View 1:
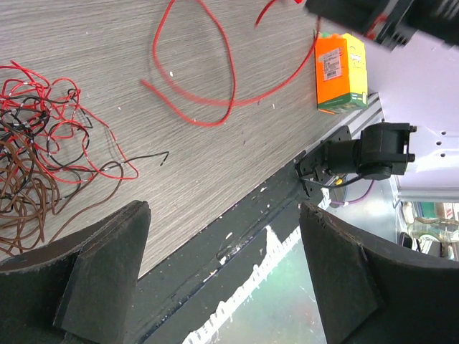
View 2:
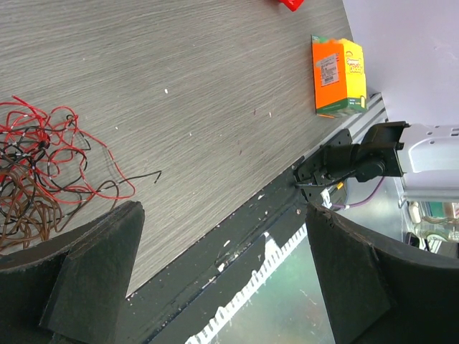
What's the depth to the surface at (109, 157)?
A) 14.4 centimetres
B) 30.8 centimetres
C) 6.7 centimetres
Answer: B
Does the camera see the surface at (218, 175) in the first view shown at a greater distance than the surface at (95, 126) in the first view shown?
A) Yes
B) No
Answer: A
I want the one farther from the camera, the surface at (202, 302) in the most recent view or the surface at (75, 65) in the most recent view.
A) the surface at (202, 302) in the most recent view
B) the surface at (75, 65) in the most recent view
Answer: A
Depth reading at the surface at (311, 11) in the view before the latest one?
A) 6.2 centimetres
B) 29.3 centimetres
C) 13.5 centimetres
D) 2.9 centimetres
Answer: B
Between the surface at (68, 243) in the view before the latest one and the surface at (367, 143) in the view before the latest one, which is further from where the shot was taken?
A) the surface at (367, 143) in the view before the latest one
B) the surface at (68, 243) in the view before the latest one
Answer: A
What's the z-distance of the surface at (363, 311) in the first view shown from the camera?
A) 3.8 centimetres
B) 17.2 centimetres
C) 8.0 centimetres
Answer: C
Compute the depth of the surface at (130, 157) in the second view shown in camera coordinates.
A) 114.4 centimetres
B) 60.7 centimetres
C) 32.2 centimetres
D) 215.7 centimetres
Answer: C
